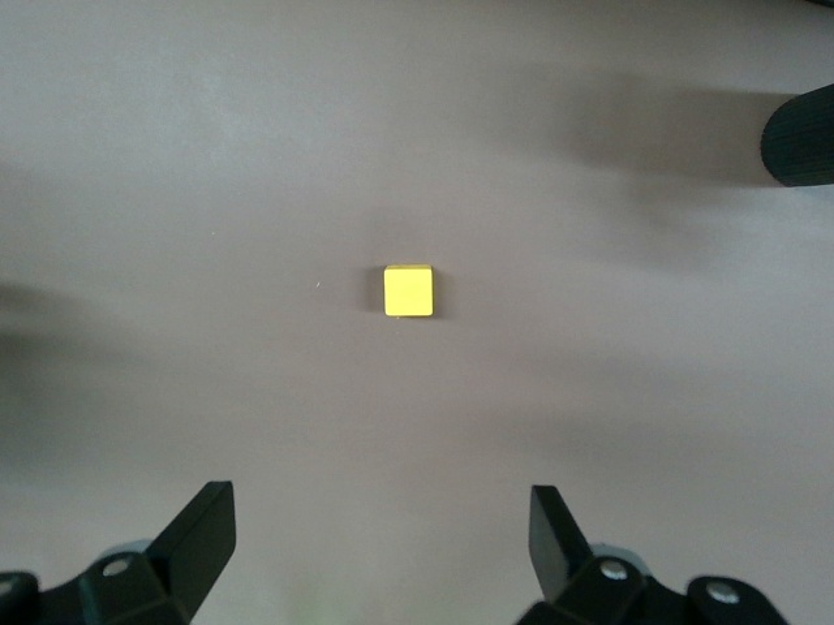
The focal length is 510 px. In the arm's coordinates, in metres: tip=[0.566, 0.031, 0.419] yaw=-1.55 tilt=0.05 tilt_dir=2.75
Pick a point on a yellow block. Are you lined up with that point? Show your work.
Yellow block: pixel (409, 298)
Where the gripper would land: (414, 313)
Offset right in the picture: about -0.004 m
Offset up in the picture: about 0.015 m
Picture right, in the arm's axes = (cos(yaw), sin(yaw)) = (cos(-1.55), sin(-1.55)) = (0.021, -1.000)
Picture up, in the arm's axes = (-sin(yaw), cos(yaw)) = (1.000, 0.021)
Move = offset right * picture right + offset up * picture up = -0.004 * (0.021, -1.000) + 0.015 * (1.000, 0.021) = (0.015, 0.004) m
Target = tip + move = (0.566, 0.031) + (0.015, 0.004) = (0.581, 0.035) m
Distance to move = sqrt(0.015^2 + 0.004^2) = 0.016 m
Lined up (within 0.02 m)? 0.016 < 0.02, so yes
